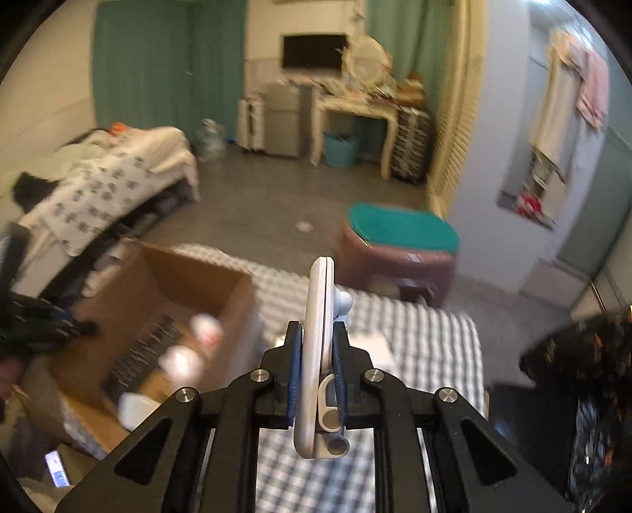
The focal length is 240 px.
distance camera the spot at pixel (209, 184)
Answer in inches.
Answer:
about 74.7 inches
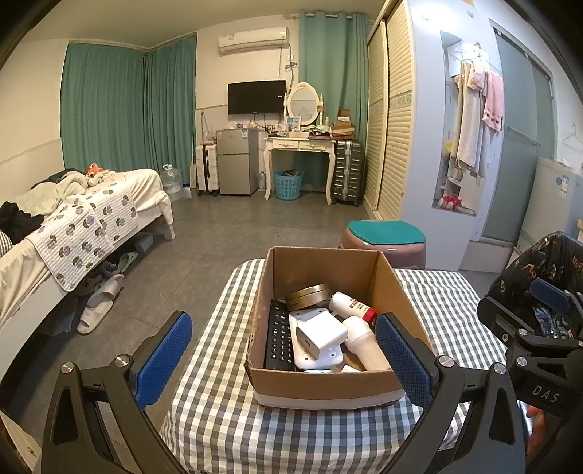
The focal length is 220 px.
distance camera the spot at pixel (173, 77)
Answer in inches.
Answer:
about 90.1 inches
